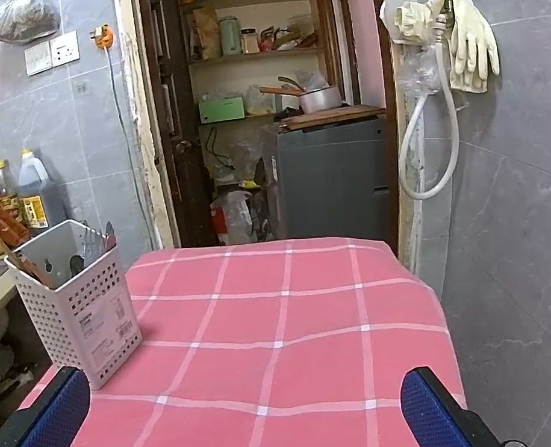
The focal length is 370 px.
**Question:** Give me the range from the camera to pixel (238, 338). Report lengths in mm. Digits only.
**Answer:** 436

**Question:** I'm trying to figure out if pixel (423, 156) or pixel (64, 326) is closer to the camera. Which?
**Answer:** pixel (64, 326)

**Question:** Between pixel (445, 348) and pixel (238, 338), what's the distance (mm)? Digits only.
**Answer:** 245

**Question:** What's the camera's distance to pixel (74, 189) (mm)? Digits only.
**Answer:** 951

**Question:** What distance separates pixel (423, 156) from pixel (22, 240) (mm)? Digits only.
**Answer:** 1107

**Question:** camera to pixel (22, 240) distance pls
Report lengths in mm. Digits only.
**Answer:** 826

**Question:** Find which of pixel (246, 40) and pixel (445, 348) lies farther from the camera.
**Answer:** pixel (246, 40)

